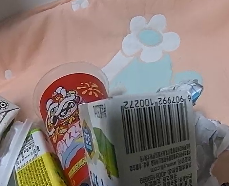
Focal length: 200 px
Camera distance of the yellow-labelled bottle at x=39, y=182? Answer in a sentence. I'd estimate 138 mm.
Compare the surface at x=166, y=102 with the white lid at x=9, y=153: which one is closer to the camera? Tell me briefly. the surface at x=166, y=102
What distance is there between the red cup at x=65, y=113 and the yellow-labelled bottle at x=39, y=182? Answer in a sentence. I'd say 61 mm.
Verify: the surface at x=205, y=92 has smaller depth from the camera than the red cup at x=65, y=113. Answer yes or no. no
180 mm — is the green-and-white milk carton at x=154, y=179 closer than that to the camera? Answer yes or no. yes
